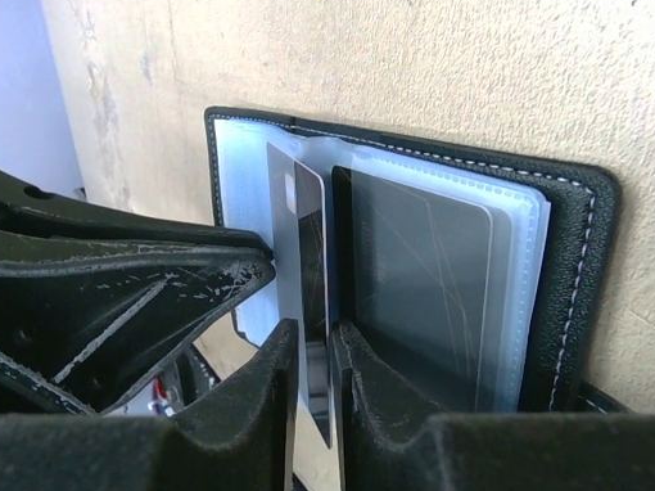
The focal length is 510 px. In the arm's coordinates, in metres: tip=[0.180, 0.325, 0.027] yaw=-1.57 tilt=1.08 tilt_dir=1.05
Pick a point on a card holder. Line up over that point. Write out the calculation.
Card holder: at (581, 192)
Going straight down, the gripper lands at: (362, 314)
Offset right in the image ≈ 0.064 m
Offset up in the image ≈ 0.055 m
Image right, in the arm's axes = (cos(yaw), sin(yaw)) = (cos(-1.57), sin(-1.57)) = (0.001, -1.000)
Image up, in the arm's axes = (-sin(yaw), cos(yaw)) = (1.000, 0.001)
Move = offset right × image right + offset up × image up = 0.064 × (0.001, -1.000) + 0.055 × (1.000, 0.001) = (0.055, -0.064) m
Goal = tip + move = (0.180, 0.325) + (0.055, -0.064) = (0.235, 0.261) m
Distance to move = √(0.055² + (-0.064)²) = 0.084 m
Lined up to begin with (within 0.02 m)? 0.084 ≥ 0.02, so no
